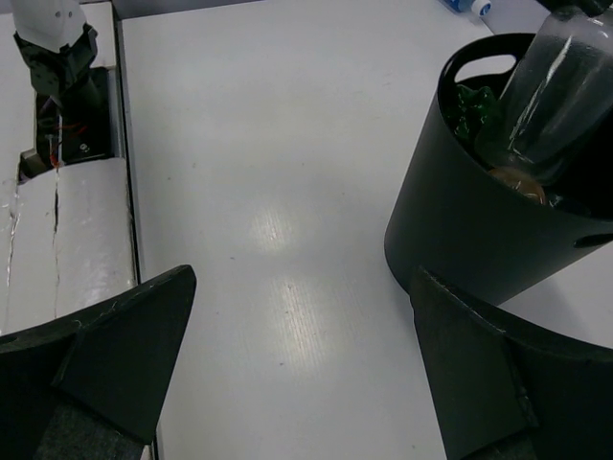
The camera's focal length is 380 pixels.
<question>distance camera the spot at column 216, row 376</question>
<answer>That's 41.4 cm.</answer>
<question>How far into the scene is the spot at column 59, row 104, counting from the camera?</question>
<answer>Roughly 54.4 cm from the viewpoint.</answer>
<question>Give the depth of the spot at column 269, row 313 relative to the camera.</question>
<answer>Estimated at 45.0 cm.</answer>
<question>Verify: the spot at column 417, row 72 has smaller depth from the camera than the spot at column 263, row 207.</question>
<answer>no</answer>
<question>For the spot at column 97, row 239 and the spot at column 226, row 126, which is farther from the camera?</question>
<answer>I think the spot at column 226, row 126.</answer>
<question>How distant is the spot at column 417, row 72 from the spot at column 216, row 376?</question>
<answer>~59.2 cm</answer>
